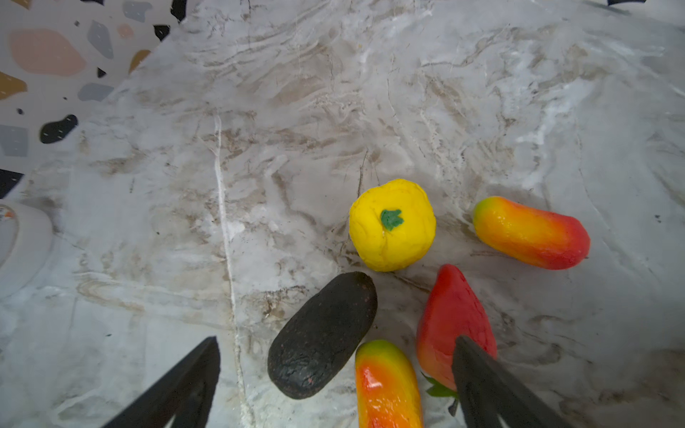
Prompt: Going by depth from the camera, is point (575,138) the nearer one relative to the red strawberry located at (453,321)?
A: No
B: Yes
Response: A

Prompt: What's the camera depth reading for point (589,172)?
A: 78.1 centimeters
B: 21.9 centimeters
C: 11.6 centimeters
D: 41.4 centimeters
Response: B

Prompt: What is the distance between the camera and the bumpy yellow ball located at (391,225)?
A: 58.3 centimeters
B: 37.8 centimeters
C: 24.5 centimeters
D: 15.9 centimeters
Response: D

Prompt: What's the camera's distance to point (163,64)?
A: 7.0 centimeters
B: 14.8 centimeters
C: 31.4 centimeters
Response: C

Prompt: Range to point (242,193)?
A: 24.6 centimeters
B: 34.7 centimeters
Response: A

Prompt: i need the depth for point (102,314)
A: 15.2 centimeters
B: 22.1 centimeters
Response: B

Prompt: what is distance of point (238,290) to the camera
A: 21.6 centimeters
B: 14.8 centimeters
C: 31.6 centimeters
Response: A

